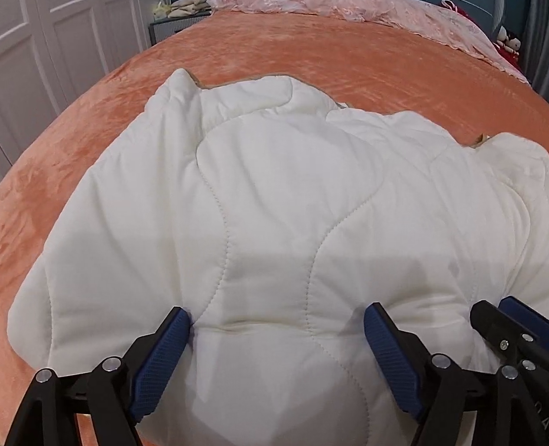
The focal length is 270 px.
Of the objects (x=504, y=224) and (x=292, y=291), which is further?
(x=504, y=224)

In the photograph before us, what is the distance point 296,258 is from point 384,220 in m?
0.04

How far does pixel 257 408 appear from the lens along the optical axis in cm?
7.7

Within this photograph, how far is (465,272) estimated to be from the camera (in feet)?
0.35

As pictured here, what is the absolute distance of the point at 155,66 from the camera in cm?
41.6

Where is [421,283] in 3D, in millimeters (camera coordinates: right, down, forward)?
(64, 26, 102)

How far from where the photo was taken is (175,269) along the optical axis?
0.10 meters

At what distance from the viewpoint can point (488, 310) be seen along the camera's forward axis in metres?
0.10

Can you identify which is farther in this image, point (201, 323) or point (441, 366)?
point (201, 323)

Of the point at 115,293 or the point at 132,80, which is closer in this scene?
the point at 115,293

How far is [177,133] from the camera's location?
0.414 ft

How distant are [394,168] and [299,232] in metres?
0.07

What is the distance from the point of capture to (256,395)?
0.08 m

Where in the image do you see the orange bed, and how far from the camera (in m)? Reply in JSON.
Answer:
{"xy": [57, 181], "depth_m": 0.207}

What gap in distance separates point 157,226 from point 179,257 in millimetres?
18

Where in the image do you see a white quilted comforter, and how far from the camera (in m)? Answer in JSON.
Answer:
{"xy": [275, 224], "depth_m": 0.107}

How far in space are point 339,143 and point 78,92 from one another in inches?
53.02

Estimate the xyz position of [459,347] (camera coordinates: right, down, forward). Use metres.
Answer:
(0.082, 0.054, 0.087)

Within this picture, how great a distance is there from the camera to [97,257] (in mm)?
99
